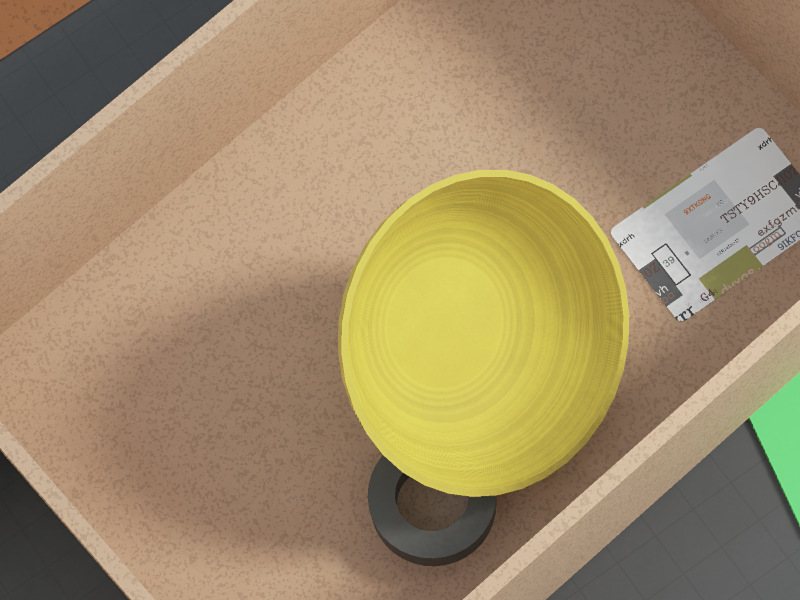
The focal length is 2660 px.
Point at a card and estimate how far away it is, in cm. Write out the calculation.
Position in the image: (715, 225)
Edge pixels: (686, 177), (752, 272)
Span in the image = √((752 - 686)² + (272 - 177)²) = 116 px
Actual span ≈ 5.3 cm
Distance = focal length × actual span / span in the image = 2660 × 5.3 / 116 = 121.5 cm
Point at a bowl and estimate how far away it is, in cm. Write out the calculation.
Position in the image: (484, 332)
Edge pixels: (483, 170), (483, 495)
Span in the image = 495 - 170 = 325 px
Actual span ≈ 13.8 cm
Distance = focal length × actual span / span in the image = 2660 × 13.8 / 325 = 112.9 cm
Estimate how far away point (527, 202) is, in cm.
114.5
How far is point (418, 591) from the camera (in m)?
1.161
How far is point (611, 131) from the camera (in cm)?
121.6
